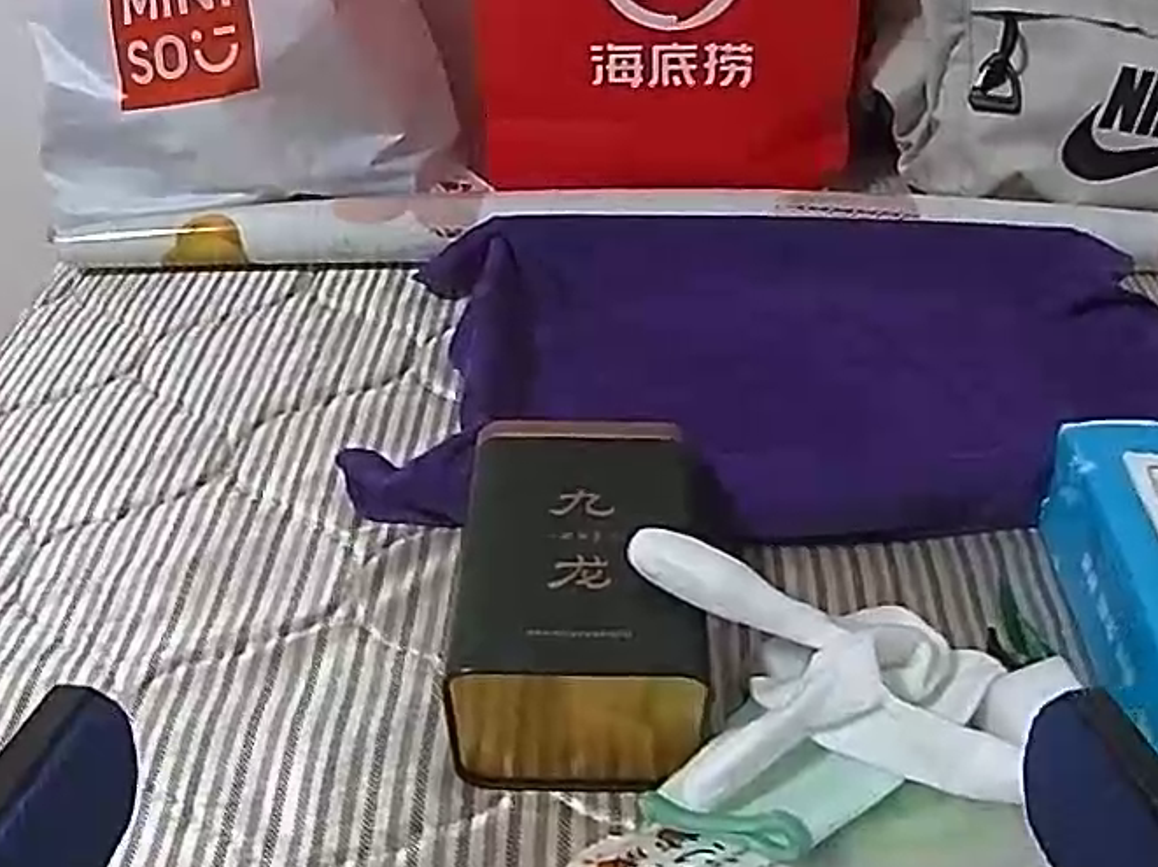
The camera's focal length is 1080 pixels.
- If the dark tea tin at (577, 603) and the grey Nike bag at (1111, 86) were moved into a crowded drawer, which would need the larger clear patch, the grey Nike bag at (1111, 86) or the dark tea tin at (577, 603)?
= the grey Nike bag
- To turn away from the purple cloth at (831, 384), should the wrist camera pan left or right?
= left
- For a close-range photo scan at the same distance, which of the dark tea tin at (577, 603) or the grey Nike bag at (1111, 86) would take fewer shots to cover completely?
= the dark tea tin
